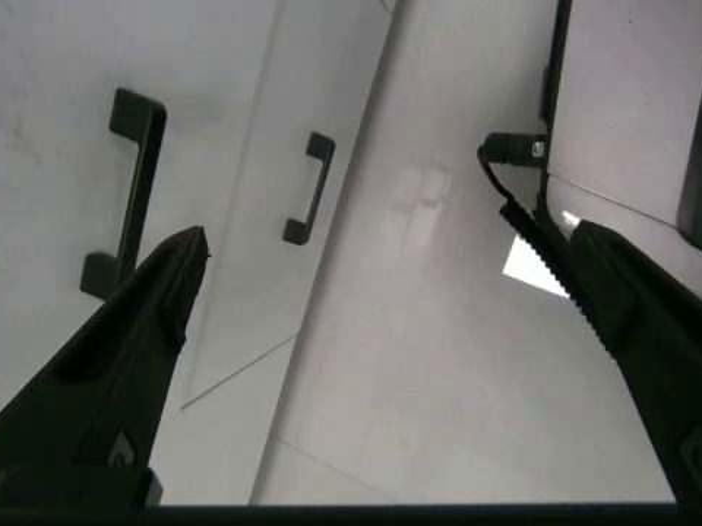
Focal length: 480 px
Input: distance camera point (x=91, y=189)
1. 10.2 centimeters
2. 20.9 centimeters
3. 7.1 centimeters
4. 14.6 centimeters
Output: 2
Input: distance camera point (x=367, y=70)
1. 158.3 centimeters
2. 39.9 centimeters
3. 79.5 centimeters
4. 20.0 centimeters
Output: 2
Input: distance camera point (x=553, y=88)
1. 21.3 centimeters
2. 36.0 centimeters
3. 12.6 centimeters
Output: 2
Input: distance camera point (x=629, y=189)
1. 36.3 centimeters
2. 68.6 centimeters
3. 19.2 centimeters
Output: 1
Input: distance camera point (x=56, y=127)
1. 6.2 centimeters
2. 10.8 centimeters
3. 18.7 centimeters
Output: 3
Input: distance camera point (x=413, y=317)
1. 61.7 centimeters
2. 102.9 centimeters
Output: 1
